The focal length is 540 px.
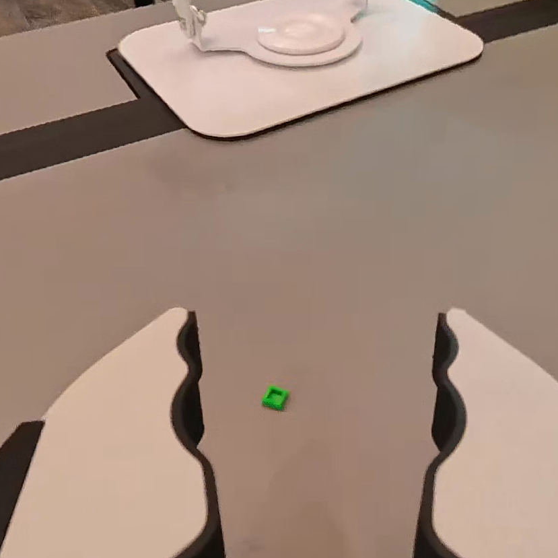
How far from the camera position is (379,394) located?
0.663ft

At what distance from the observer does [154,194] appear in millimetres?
301

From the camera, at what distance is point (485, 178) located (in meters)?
0.298

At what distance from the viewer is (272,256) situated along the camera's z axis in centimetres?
26.1

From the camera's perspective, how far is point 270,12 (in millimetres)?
448

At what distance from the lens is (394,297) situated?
23.8 cm

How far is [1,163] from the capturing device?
33.0 cm

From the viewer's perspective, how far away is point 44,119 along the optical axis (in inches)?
14.27

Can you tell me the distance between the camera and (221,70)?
389mm
